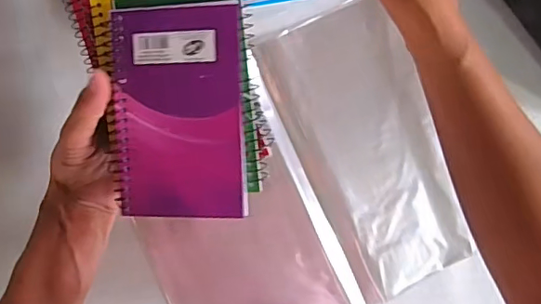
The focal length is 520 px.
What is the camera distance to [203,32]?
302mm

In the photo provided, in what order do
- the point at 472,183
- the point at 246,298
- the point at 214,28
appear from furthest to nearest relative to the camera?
the point at 246,298 > the point at 472,183 > the point at 214,28

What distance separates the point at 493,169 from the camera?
1.091 feet

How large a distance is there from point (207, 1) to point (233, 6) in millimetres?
17

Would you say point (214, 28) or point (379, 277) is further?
point (379, 277)

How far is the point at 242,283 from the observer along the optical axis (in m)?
0.49

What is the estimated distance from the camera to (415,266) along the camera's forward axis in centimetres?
51.3

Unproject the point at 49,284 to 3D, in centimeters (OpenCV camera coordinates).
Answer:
(-14.5, 8.6, 32.5)

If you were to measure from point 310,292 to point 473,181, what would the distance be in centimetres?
20.9

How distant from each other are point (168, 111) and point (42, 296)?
0.479ft

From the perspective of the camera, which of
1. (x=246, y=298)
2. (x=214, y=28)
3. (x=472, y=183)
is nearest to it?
(x=214, y=28)

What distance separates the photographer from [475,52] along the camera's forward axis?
0.33 metres

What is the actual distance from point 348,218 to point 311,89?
0.397 ft

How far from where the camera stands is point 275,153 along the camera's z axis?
475mm

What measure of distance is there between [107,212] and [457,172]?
9.21 inches

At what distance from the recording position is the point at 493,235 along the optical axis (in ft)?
1.15

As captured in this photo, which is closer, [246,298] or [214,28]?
[214,28]

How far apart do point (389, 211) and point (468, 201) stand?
0.484 feet

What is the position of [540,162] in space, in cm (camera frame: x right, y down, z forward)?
(15.2, 0.4, 33.5)

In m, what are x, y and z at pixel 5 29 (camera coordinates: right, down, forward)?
(-0.230, -0.106, 0.409)

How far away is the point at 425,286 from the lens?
51.9cm

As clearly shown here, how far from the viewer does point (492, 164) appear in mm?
332
